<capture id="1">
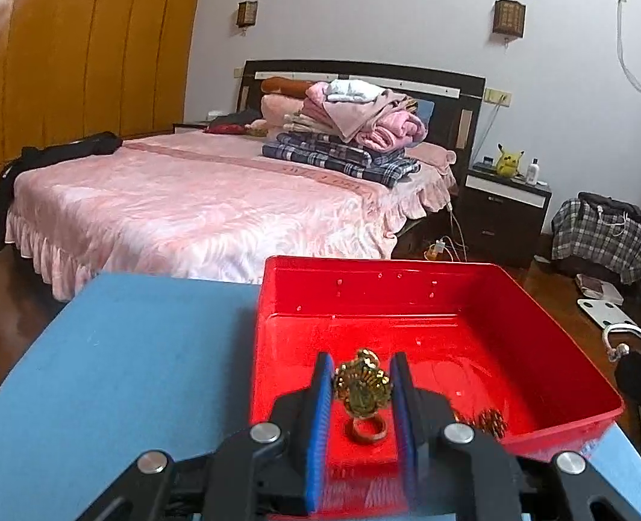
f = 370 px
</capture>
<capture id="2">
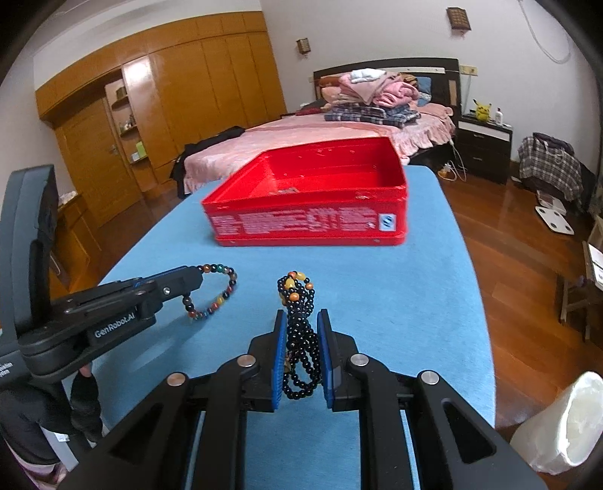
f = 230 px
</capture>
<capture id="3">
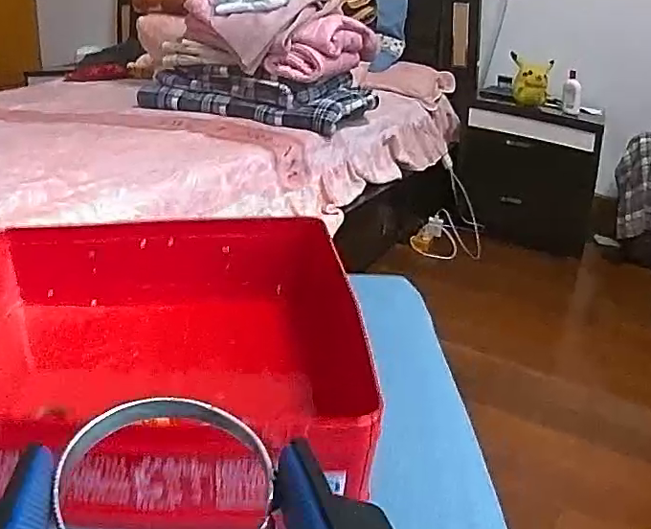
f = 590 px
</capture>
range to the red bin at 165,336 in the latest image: 0.40 m
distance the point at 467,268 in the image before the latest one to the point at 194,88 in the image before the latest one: 3.54 m
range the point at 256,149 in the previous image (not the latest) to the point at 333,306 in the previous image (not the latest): 1.02 m
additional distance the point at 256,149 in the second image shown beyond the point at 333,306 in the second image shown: 0.81 m
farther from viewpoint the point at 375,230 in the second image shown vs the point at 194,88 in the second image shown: The point at 194,88 in the second image shown
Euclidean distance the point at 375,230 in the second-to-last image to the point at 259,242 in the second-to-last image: 0.14 m
